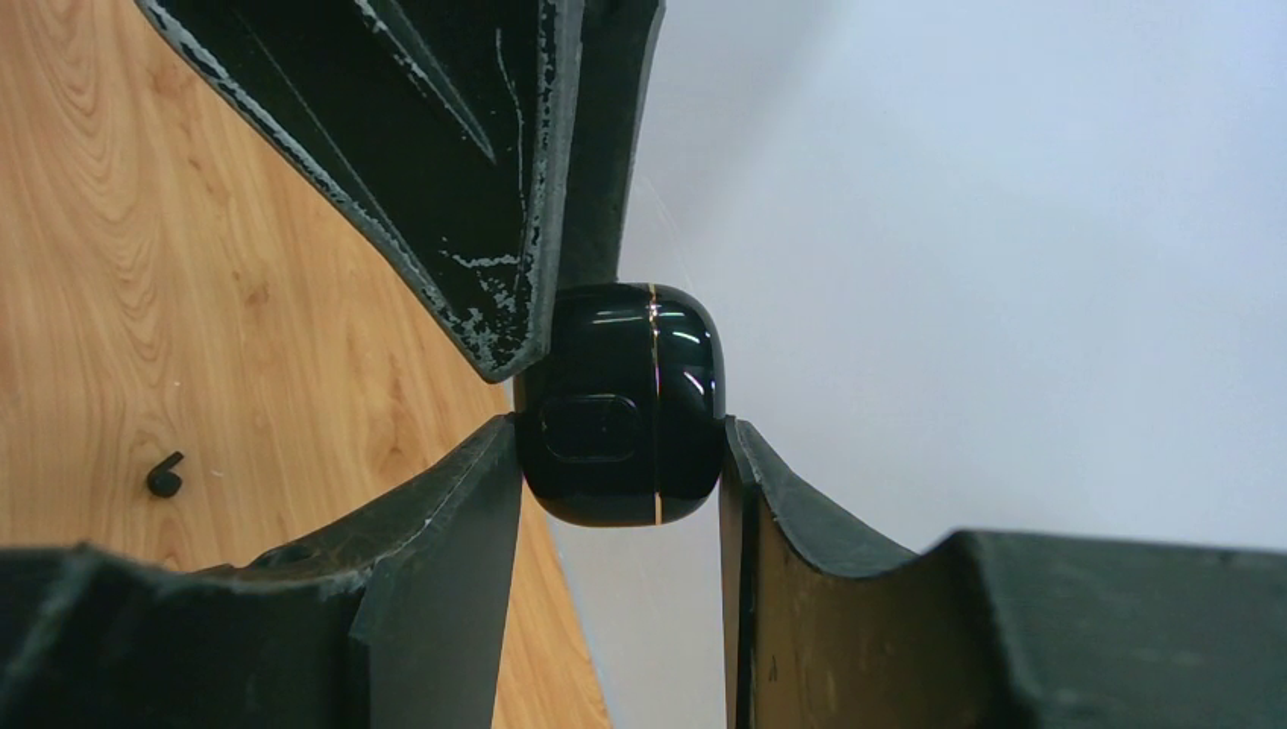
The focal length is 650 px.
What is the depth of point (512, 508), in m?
0.14
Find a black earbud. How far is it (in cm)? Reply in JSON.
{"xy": [618, 398], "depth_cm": 12.9}
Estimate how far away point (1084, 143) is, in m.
0.44
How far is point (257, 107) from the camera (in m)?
0.09
